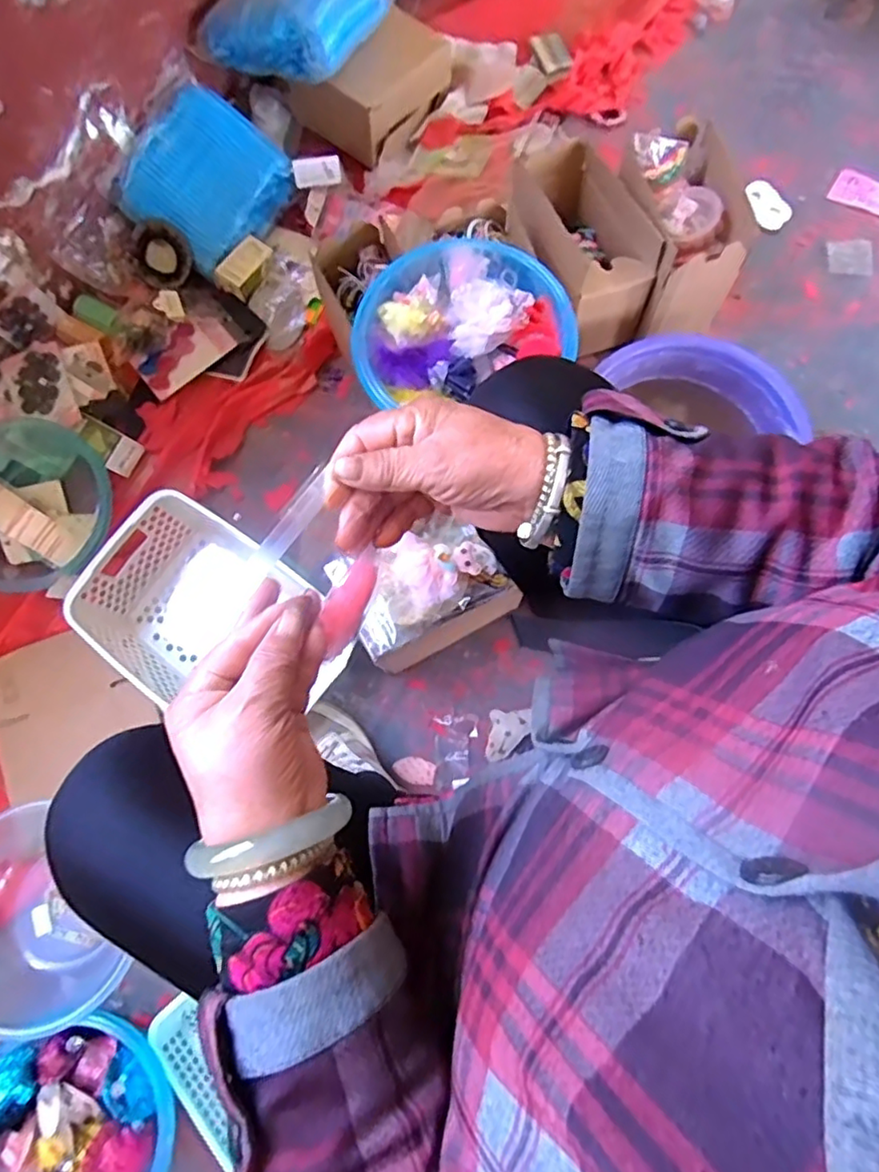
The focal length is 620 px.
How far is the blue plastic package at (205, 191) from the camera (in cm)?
92.9
